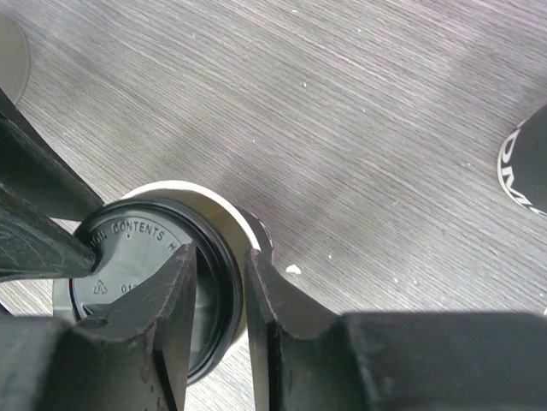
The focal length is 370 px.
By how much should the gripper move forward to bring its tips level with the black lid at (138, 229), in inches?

Roughly 0.5 inches ahead of the tips.

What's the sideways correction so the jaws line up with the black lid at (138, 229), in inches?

Looks like 1.4 inches left.

